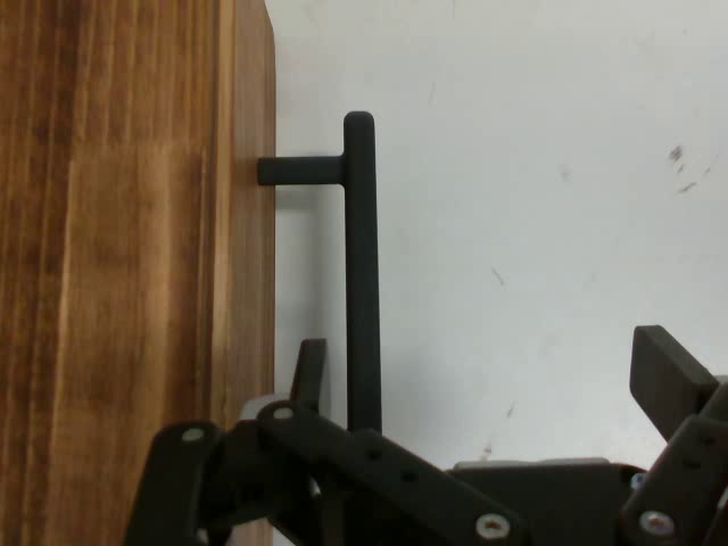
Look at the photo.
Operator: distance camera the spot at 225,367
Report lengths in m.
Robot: Roughly 0.252 m.
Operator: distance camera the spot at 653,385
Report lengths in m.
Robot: Roughly 0.173 m.
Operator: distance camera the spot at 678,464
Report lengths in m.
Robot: Roughly 0.108 m.
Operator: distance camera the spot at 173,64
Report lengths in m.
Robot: Roughly 0.261 m.
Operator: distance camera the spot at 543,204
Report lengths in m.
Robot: Roughly 0.378 m.
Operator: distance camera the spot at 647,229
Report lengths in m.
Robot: Roughly 0.372 m.
